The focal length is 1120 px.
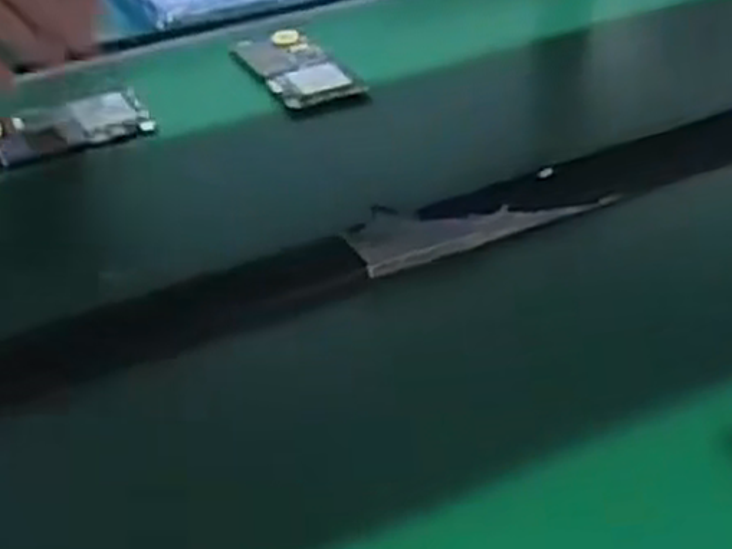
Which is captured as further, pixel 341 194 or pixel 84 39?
pixel 341 194

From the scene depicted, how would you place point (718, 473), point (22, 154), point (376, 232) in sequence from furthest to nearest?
point (22, 154)
point (376, 232)
point (718, 473)

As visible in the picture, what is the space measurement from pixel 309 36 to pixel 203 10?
0.09 m

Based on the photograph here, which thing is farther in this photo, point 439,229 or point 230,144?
point 230,144

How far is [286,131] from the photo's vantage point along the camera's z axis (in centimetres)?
80.4

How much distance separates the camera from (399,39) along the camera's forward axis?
35.22 inches

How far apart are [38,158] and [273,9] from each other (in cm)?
26.0

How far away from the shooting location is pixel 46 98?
31.31 inches

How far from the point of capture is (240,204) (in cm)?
81.2

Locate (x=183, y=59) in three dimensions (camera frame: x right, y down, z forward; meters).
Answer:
(-0.140, -0.165, 0.844)

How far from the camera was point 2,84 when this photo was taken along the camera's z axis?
68.2 centimetres

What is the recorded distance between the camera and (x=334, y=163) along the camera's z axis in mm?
829

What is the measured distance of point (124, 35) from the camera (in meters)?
0.87

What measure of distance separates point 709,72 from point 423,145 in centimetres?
48.6

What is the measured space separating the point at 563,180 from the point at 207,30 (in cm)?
32.7

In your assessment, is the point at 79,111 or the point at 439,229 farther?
the point at 79,111

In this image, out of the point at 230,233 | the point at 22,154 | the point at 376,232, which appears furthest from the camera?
the point at 230,233

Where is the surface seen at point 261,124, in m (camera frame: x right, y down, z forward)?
(-0.075, -0.108, 0.796)

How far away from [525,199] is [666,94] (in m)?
0.59

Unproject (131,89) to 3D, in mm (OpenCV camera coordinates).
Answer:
(-172, -136, 806)

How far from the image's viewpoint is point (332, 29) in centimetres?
87.8

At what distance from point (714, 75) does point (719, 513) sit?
852 mm

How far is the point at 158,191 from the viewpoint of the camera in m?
0.78
